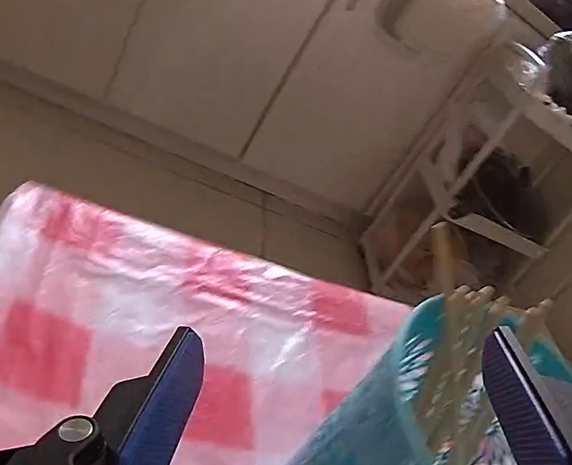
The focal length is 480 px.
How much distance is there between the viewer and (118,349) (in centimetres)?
27.6

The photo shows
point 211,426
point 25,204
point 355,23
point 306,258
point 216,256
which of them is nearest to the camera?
point 211,426

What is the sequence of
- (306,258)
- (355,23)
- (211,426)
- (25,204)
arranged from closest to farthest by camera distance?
(211,426) < (25,204) < (355,23) < (306,258)

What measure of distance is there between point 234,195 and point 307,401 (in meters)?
0.920

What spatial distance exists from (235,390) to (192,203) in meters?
0.843

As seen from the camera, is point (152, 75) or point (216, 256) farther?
point (152, 75)

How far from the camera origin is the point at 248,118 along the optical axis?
1.105 metres

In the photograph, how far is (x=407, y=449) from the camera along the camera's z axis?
5.26 inches

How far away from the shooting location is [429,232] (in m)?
1.042

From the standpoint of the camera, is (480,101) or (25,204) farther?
(480,101)

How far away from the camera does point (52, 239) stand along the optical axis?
0.301 metres

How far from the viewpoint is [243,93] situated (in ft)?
3.487

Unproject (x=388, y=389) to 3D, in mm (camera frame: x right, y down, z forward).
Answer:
(33, 53, 151)

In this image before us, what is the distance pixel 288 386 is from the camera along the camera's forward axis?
1.059 feet

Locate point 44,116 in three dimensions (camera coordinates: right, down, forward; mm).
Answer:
(-597, -272, 1037)

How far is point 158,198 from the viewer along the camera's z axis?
3.475 ft

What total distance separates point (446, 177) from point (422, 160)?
0.101m

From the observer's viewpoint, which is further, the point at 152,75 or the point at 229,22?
the point at 152,75

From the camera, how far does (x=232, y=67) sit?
102.2cm

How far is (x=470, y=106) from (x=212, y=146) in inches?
24.56

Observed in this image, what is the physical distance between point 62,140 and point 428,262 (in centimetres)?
90.1

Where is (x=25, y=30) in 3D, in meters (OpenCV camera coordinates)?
(-0.629, -0.461, 0.935)

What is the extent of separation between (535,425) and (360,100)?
1.056 meters
